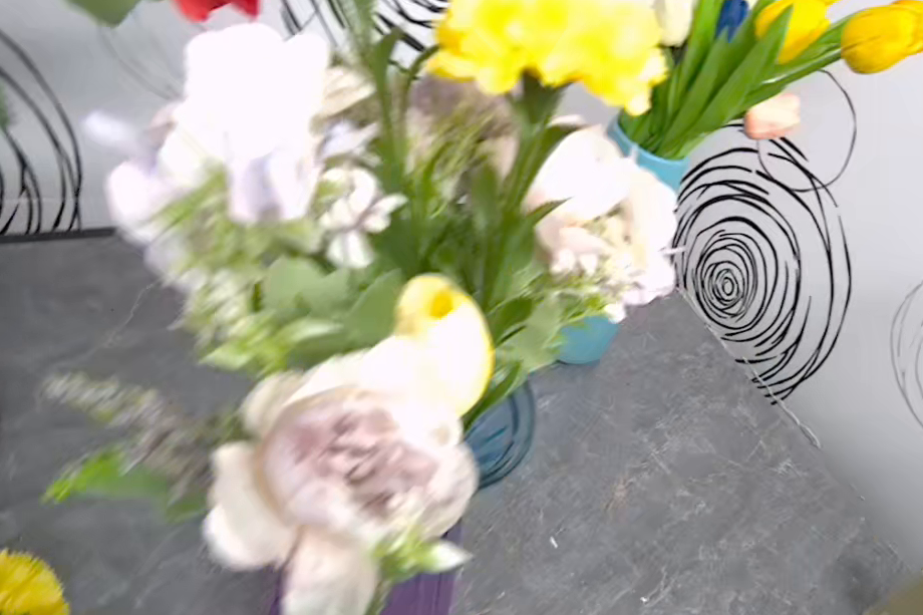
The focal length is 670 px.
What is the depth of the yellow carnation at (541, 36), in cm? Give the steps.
True size ≈ 6.7 cm
Opposite edges: (450, 6), (664, 76)
Apparent size = √((664 − 450)² + (76 − 6)²) = 225 px
Depth = focal length × true size / apparent size = 670 × 6.7 / 225 = 20.0 cm
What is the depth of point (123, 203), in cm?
19.0
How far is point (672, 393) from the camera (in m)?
0.704
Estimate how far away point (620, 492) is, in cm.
59.4
